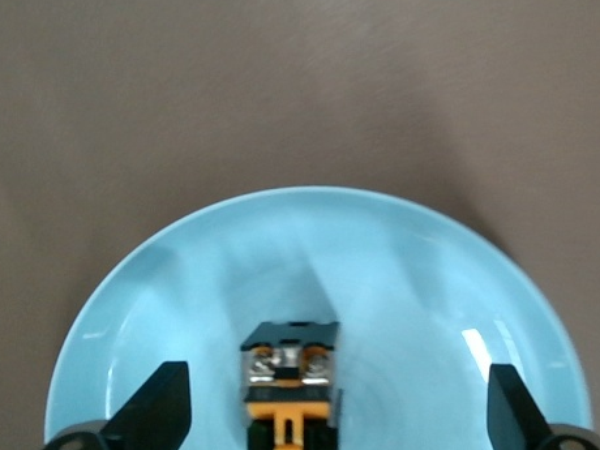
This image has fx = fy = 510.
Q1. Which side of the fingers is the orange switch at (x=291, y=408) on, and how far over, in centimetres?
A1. 1.3 cm left

